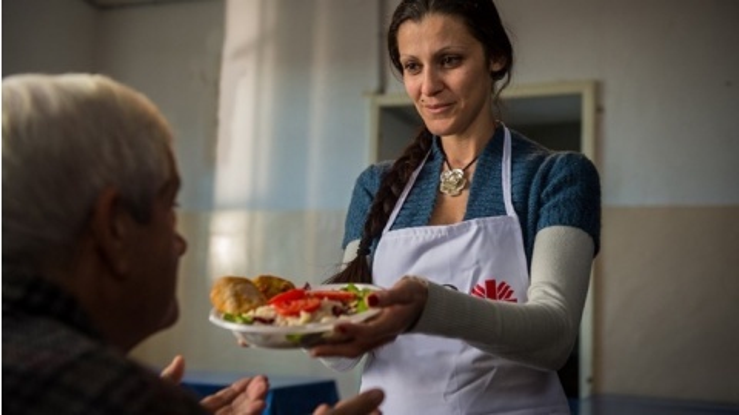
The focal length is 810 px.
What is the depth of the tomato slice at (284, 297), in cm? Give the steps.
Edge pixels: (268, 301), (305, 291)
Physical size ≈ 5.9 cm
Size in the image = √((305 − 268)² + (301 − 291)²) = 38 px
Distance from the camera = focal length × physical size ÷ size in the image = 810 × 5.9 ÷ 38 = 125.8 cm
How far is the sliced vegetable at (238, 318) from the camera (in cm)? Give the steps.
Edge pixels: (222, 316), (253, 319)
Physical size ≈ 4.5 cm
Size in the image = √((253 − 222)² + (319 − 316)²) = 31 px
Distance from the camera = focal length × physical size ÷ size in the image = 810 × 4.5 ÷ 31 = 117.6 cm
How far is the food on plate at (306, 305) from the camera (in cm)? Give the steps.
Edge pixels: (217, 314), (367, 301)
Physical size ≈ 22.2 cm
Size in the image = √((367 − 217)² + (314 − 301)²) = 151 px
Distance from the camera = focal length × physical size ÷ size in the image = 810 × 22.2 ÷ 151 = 119.1 cm
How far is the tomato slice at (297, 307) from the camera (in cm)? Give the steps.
Edge pixels: (276, 311), (321, 303)
Physical size ≈ 6.8 cm
Size in the image = √((321 − 276)² + (311 − 303)²) = 46 px
Distance from the camera = focal length × physical size ÷ size in the image = 810 × 6.8 ÷ 46 = 119.7 cm
